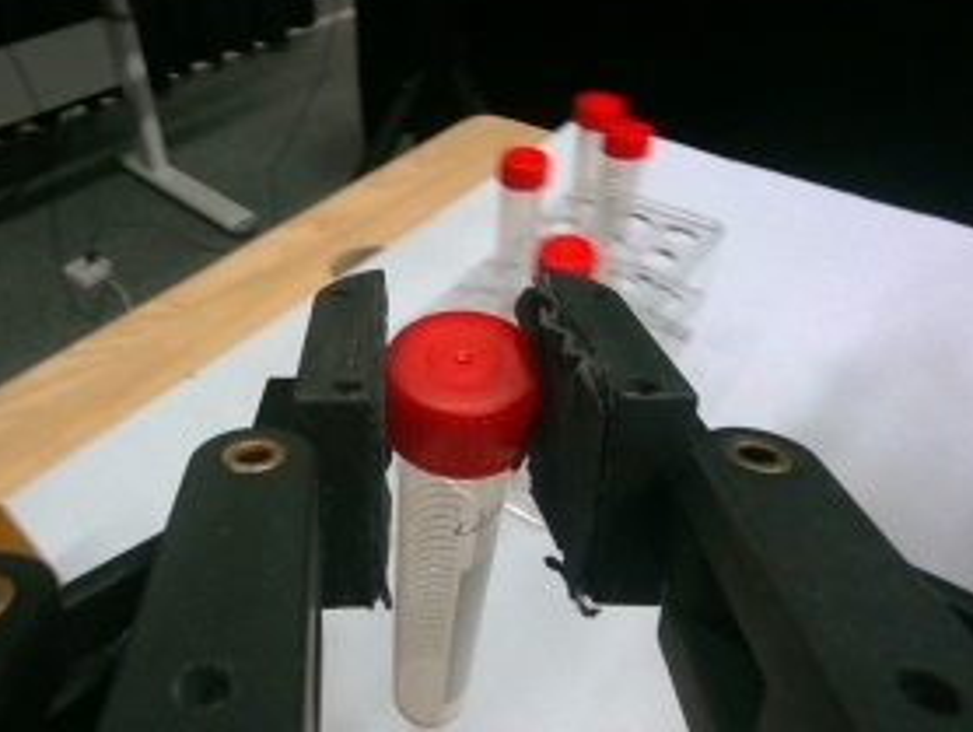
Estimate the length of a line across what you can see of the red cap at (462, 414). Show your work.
Actual span ~ 1.9 cm
Edges: (462, 313), (462, 478)
Span in pixels = 478 - 313 = 165 px
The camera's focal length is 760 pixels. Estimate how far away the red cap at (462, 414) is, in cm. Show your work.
Depth = focal length * actual span / span in pixels = 760 * 1.9 / 165 = 8.8 cm
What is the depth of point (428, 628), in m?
0.116
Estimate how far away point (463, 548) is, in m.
0.098
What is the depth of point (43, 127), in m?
2.071
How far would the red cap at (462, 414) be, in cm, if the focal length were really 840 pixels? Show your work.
Depth = focal length * actual span / span in pixels = 840 * 1.9 / 165 = 9.7 cm
